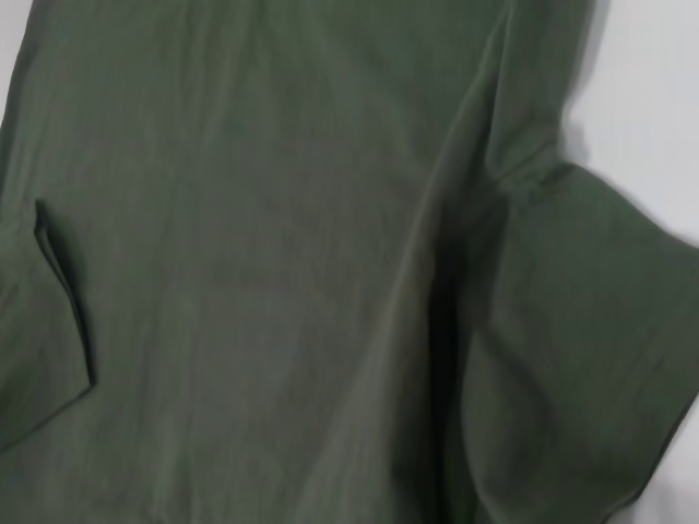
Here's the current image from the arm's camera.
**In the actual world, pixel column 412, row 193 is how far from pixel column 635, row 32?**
10.6 centimeters

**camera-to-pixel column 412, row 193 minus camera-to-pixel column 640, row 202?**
5.8 centimeters

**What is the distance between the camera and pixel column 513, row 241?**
25.7 centimeters

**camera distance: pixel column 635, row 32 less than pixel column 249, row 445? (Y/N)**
Y

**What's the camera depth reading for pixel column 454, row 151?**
27.8 centimeters

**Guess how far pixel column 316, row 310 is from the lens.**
31.0 centimeters

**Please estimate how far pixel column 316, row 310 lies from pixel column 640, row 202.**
14.7 centimeters

